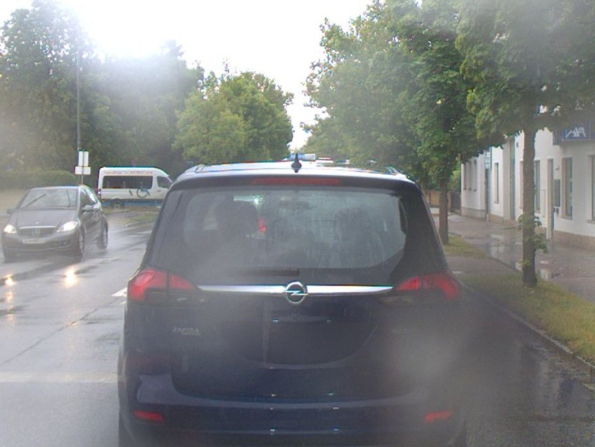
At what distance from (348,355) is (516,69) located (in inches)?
408

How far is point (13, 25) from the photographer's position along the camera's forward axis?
5824 cm

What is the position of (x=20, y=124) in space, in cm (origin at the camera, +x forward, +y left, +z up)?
(5586, 1378, 472)

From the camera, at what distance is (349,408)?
16.8ft

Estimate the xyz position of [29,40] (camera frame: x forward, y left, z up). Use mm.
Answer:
(56707, 13540, 8814)

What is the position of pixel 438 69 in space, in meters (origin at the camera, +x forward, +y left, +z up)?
(29.36, -3.75, 3.89)

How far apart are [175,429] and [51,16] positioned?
5338cm

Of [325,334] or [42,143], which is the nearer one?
[325,334]

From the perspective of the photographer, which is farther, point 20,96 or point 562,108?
point 20,96

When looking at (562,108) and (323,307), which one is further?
(562,108)

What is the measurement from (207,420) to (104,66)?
180 ft

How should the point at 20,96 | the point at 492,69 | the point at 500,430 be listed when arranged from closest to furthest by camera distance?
the point at 500,430
the point at 492,69
the point at 20,96

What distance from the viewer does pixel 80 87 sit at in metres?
55.2

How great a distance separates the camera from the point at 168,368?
520cm

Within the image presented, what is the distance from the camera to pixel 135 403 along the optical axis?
16.7ft

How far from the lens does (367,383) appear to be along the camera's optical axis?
5139 mm

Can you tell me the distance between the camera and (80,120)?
53172 millimetres

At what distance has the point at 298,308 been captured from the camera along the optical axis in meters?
5.17

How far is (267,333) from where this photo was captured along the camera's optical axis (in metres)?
5.24

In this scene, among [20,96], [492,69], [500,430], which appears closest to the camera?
[500,430]

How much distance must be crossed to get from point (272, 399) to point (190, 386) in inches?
15.2

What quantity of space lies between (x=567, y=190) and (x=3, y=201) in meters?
28.2

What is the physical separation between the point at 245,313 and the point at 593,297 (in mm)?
11649
